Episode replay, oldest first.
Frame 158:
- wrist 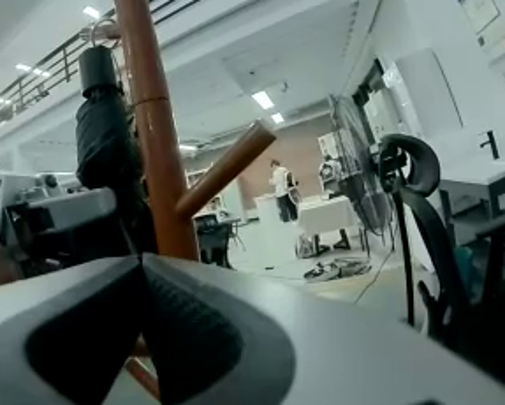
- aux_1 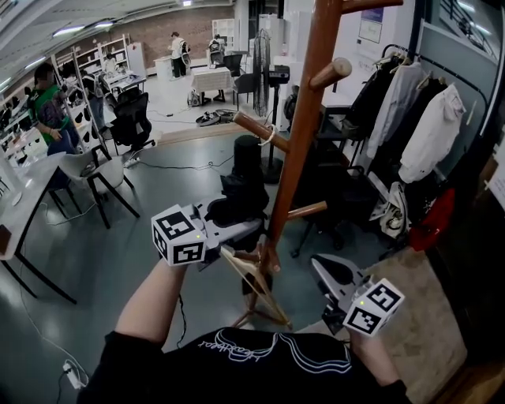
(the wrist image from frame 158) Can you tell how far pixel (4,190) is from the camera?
approx. 0.2m
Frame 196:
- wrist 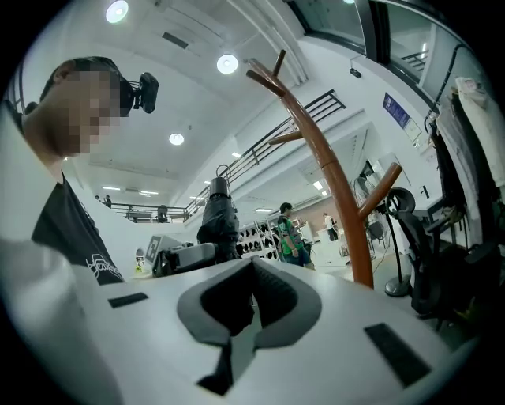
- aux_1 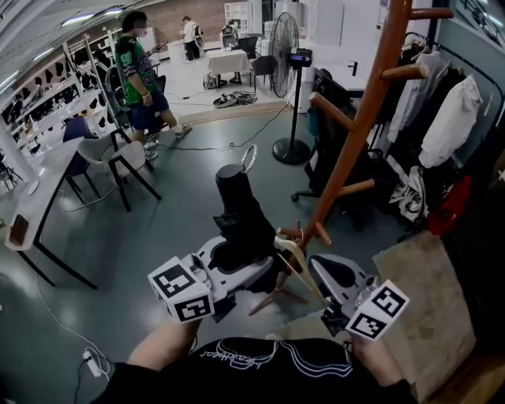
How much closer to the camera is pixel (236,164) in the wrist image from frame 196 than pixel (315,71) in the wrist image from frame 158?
0.6m
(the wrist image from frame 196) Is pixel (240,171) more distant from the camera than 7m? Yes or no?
no
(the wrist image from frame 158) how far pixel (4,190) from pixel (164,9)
approx. 3.2m
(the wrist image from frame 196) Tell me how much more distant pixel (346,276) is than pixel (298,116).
approx. 1.6m
